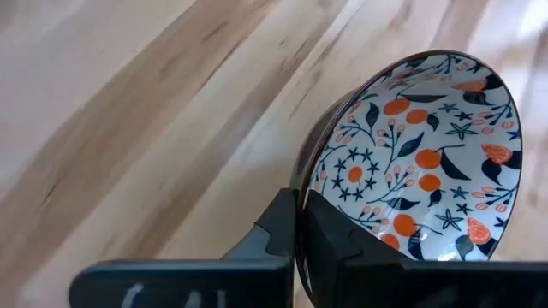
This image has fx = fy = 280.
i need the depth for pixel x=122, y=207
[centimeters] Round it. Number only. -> 16
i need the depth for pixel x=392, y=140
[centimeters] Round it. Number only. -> 15
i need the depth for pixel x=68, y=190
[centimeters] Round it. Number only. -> 15
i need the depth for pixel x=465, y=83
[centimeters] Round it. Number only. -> 13
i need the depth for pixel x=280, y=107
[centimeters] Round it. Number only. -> 21
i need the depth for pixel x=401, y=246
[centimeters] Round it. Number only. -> 16
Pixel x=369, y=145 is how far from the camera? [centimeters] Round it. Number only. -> 15
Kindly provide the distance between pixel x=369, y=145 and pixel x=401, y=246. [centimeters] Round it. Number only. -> 6
